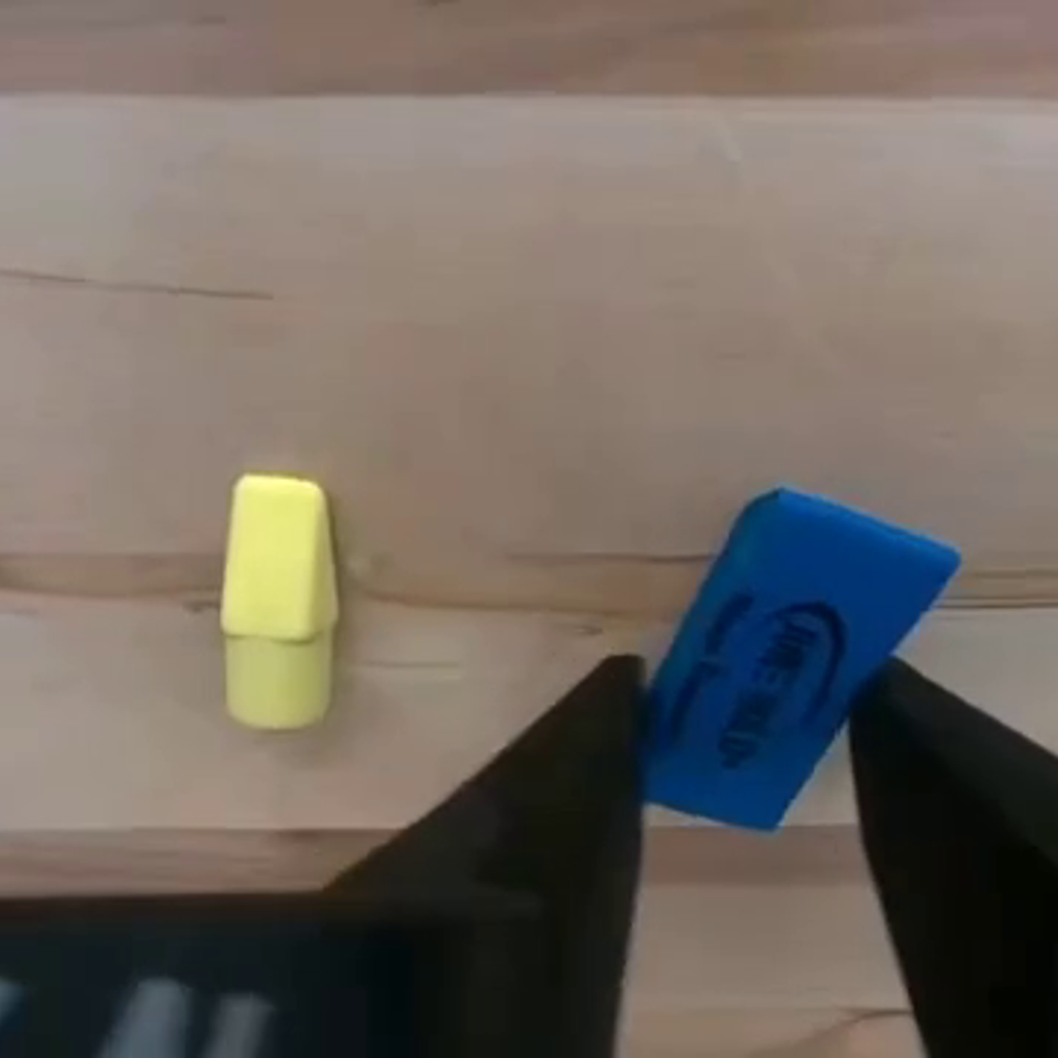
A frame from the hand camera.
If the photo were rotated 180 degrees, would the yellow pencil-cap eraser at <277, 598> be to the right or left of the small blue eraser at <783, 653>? right
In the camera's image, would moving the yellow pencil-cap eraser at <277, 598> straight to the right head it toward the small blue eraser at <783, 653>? yes
